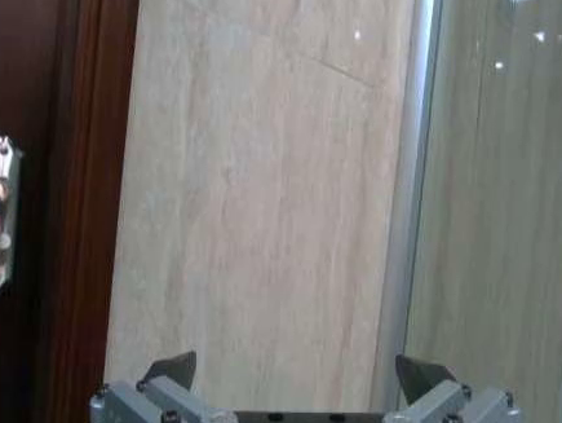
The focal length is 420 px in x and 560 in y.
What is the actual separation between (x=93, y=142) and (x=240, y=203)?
0.709 feet

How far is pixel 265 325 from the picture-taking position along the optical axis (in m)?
0.667

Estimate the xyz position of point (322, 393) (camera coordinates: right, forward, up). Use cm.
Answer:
(7.3, 74.0, -23.9)

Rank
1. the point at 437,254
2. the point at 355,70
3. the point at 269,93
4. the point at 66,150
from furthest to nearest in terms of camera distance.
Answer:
1. the point at 437,254
2. the point at 355,70
3. the point at 269,93
4. the point at 66,150

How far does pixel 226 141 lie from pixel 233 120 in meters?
0.025

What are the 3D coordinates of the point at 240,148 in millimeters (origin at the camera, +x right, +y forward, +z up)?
(-59, 629, 71)

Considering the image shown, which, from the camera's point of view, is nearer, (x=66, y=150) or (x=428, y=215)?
(x=66, y=150)

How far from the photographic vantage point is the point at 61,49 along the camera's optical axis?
0.519m

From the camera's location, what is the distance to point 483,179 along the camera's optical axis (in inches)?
36.45

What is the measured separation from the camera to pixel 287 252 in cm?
68.3

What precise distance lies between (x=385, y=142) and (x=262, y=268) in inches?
11.93

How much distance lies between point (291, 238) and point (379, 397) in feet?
0.974

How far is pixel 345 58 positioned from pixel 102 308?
48.4 cm

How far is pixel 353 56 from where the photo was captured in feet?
2.414

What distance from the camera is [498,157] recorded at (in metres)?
0.951

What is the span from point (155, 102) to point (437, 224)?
22.32 inches

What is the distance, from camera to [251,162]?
0.640m

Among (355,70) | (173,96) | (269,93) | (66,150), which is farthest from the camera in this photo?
(355,70)

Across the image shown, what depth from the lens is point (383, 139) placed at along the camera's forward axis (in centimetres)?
78.4

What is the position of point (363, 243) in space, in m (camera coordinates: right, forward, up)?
(0.151, 0.772, -0.043)

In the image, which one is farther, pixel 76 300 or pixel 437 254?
pixel 437 254

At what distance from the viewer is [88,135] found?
1.638ft
